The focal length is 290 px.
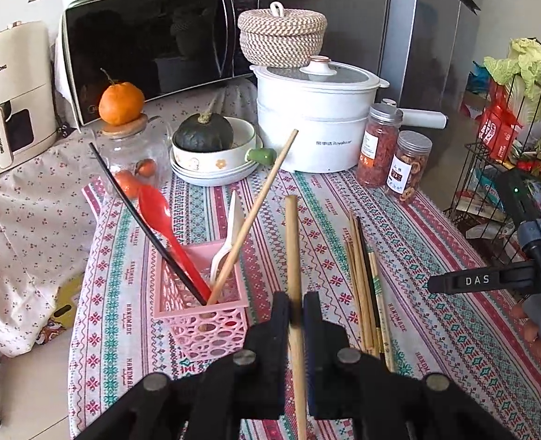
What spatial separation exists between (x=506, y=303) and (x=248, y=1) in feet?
2.55

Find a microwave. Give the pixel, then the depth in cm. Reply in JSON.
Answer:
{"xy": [159, 42], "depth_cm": 47.3}

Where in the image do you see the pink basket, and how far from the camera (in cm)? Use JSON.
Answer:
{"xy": [200, 311], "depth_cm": 20.7}

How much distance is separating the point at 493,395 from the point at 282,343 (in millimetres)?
307

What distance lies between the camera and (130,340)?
0.28 metres

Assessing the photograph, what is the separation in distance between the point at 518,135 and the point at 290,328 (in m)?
0.53

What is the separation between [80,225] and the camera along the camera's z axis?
0.58 metres

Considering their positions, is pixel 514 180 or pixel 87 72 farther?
pixel 87 72

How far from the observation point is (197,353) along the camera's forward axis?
259mm

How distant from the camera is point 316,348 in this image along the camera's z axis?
0.261ft

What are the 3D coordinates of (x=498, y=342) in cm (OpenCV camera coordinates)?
(28.1, 15.3, 24.8)

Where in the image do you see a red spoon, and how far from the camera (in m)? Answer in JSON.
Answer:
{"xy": [162, 223], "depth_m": 0.247}

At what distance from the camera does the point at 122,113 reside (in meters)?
0.40

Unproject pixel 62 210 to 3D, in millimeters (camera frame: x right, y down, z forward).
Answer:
(-475, -25, 529)

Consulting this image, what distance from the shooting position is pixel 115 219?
16.84 inches

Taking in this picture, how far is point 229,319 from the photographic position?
0.23 meters

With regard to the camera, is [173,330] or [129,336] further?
[129,336]

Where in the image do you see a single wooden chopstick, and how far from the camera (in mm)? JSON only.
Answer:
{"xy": [291, 261], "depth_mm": 139}

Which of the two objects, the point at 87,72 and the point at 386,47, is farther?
the point at 386,47

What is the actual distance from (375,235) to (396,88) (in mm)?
416

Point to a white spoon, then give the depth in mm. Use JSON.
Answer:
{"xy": [226, 247], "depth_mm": 235}

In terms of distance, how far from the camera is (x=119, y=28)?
0.39 meters
